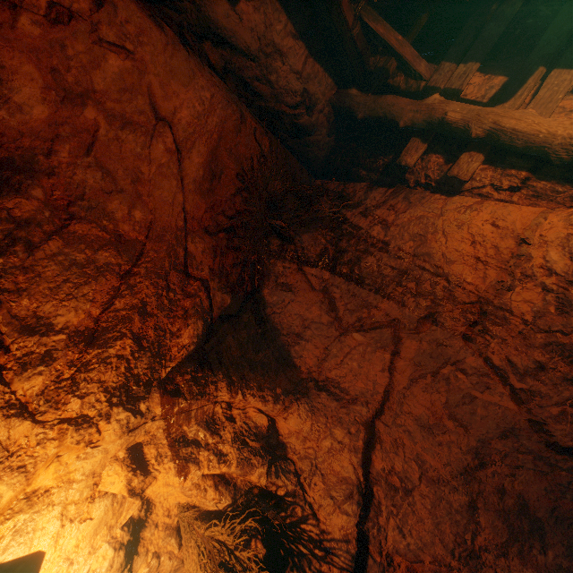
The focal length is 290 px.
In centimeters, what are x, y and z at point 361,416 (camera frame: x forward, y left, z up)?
(365, -95, -166)

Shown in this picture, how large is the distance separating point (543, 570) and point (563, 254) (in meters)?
2.98

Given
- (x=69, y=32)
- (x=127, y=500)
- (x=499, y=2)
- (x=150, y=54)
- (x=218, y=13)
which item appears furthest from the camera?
(x=499, y=2)

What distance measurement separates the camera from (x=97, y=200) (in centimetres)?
256

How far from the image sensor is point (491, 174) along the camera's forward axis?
329cm

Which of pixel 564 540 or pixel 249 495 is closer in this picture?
pixel 564 540

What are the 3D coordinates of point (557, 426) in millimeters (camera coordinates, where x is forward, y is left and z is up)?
(2816, -2662, -1377)

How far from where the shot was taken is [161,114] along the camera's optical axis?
9.30 ft

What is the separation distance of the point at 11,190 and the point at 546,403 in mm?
5073

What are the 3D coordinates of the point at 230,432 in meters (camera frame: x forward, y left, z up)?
(3.82, 0.75, -1.95)

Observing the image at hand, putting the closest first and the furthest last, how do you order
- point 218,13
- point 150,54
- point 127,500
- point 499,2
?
point 150,54, point 218,13, point 127,500, point 499,2

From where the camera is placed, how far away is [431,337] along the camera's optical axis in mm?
3482

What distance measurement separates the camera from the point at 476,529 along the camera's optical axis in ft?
9.61

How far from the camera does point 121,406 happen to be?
3014 mm

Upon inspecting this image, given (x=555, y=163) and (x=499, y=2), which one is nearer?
(x=555, y=163)

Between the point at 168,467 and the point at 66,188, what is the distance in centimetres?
320

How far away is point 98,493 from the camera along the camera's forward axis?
3.12 meters

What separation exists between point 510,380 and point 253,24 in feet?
16.0

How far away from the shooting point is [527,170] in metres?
3.07

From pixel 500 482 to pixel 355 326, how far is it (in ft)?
7.23

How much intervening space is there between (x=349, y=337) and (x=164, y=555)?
3.51 meters

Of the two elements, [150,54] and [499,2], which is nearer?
[150,54]

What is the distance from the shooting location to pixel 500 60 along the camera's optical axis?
3.63m
